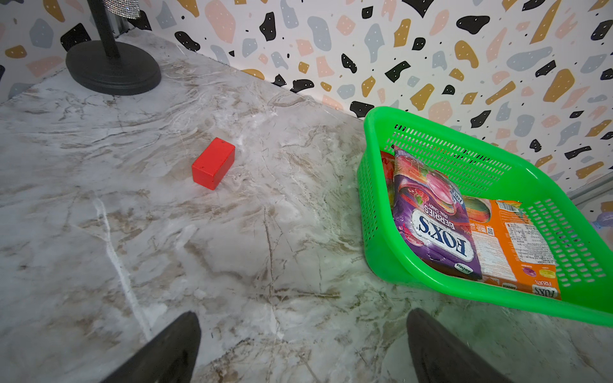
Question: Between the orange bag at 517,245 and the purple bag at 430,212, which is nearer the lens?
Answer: the purple bag

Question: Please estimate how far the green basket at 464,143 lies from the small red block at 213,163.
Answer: 38.7cm

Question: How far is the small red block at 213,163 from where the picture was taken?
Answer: 25.9cm

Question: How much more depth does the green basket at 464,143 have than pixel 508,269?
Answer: 7.2cm

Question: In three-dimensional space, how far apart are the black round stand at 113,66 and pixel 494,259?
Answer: 57.9cm

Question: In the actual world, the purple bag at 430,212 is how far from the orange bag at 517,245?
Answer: 16.3cm

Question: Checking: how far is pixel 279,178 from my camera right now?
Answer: 31.5cm

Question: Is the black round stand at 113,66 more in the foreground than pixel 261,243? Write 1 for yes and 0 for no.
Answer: 0

